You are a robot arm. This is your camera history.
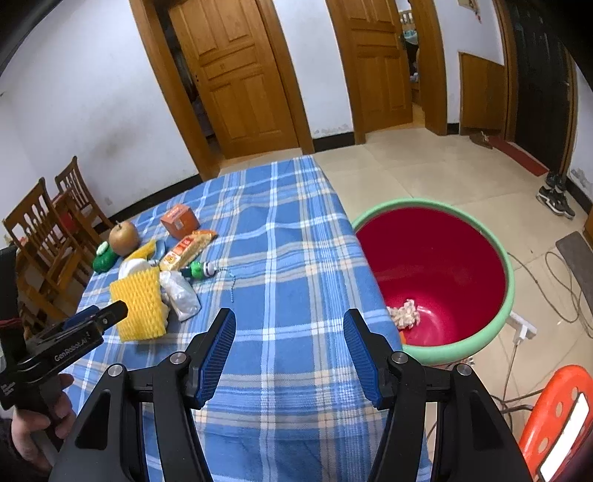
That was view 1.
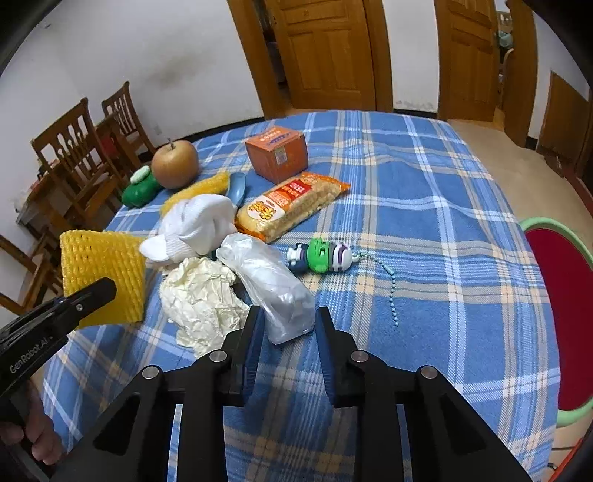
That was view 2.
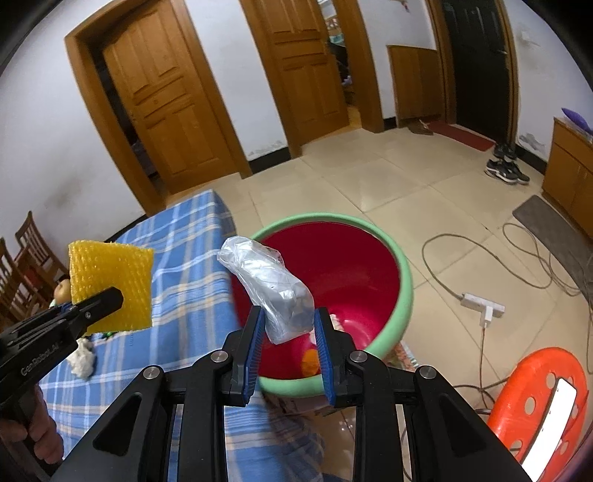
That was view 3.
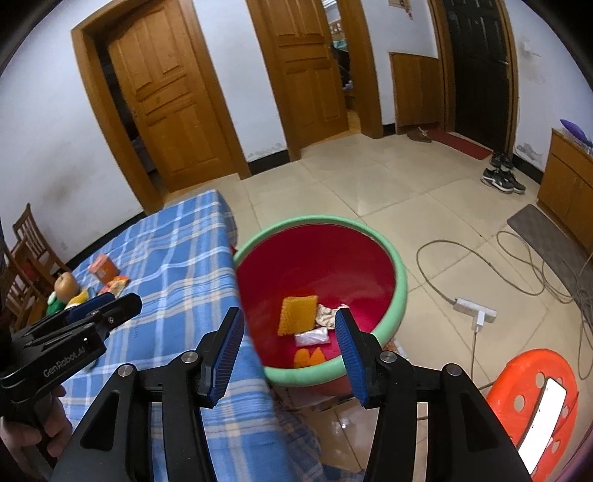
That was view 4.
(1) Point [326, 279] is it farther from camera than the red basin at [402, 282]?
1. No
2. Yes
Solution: 2.
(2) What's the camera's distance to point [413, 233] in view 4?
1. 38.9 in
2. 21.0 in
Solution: 1.
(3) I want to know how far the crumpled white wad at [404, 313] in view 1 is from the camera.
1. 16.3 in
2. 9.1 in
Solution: 1.
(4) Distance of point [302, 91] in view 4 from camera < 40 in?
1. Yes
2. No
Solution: 2.
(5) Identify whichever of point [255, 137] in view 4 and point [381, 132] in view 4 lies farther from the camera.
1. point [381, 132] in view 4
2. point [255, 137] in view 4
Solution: 1.
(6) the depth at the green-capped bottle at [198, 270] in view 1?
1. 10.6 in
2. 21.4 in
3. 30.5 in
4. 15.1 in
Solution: 1.
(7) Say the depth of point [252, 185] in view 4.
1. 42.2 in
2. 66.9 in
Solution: 2.
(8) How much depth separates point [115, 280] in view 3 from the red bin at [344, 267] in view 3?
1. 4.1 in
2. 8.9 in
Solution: 2.
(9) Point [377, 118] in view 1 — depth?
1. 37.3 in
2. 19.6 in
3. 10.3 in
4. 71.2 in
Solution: 4.
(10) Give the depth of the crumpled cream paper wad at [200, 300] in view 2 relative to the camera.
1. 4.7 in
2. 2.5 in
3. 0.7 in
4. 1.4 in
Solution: 1.
